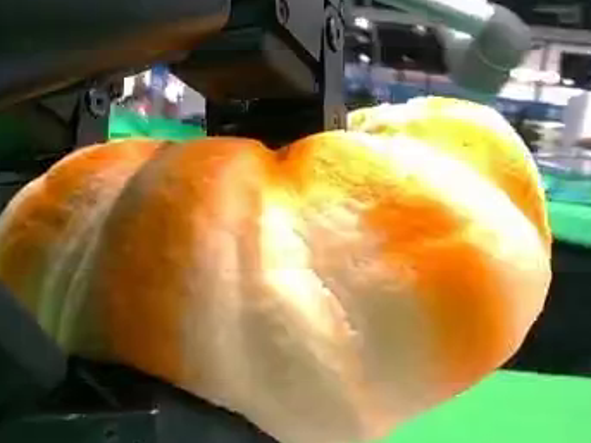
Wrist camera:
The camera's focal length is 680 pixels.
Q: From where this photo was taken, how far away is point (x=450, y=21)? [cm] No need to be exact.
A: 135 cm
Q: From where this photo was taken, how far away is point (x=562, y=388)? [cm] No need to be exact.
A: 44 cm
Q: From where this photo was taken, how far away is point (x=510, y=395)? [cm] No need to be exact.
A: 41 cm
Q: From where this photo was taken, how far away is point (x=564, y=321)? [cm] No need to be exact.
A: 80 cm
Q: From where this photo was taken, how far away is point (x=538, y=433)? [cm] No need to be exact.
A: 36 cm
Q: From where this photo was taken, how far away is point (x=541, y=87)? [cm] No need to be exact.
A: 538 cm
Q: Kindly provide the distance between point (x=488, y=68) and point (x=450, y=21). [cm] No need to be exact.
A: 14 cm
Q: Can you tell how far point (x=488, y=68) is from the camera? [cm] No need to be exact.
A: 141 cm
